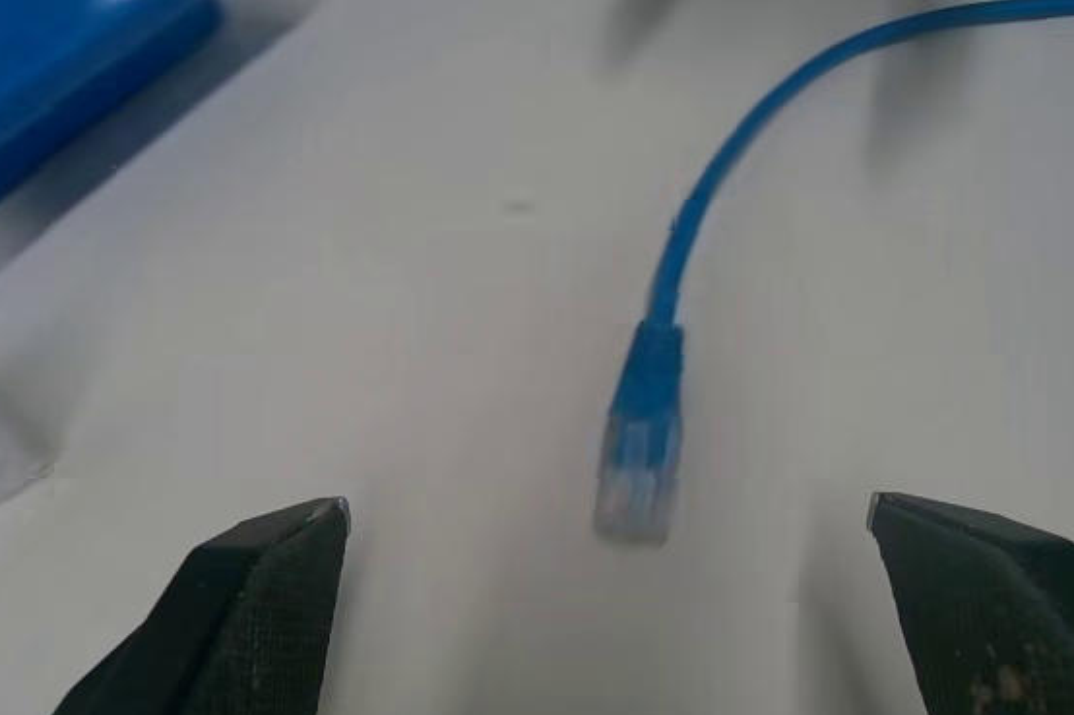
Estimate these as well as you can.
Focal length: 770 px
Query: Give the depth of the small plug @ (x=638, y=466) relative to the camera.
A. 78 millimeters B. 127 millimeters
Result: B.
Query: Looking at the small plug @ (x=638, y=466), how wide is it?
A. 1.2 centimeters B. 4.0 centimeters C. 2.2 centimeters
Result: A.
